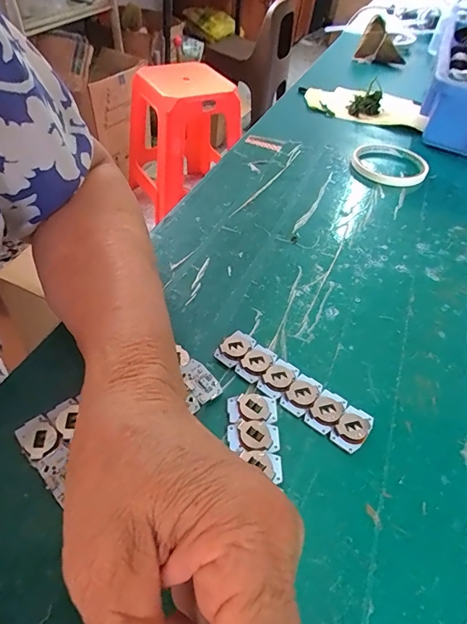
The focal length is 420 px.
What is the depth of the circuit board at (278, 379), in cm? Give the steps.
Opposite edges: (289, 363), (265, 395)
Actual span ≈ 2.6 cm
Span in pixels = √((289 - 265)² + (395 - 363)²) = 40 px
Distance = focal length · actual span / span in pixels = 420 · 2.6 / 40 = 27.3 cm
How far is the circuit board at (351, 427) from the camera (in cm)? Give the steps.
Opposite edges: (364, 412), (340, 448)
Actual span ≈ 2.6 cm
Span in pixels = √((364 - 340)² + (448 - 412)²) = 43 px
Distance = focal length · actual span / span in pixels = 420 · 2.6 / 43 = 25.4 cm
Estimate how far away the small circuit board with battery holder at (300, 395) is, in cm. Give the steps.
Opposite edges: (313, 378), (288, 411)
Actual span ≈ 2.6 cm
Span in pixels = √((313 - 288)² + (411 - 378)²) = 41 px
Distance = focal length · actual span / span in pixels = 420 · 2.6 / 41 = 26.6 cm
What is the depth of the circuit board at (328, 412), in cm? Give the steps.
Opposite edges: (338, 395), (313, 429)
Actual span ≈ 2.6 cm
Span in pixels = √((338 - 313)² + (429 - 395)²) = 42 px
Distance = focal length · actual span / span in pixels = 420 · 2.6 / 42 = 26.0 cm
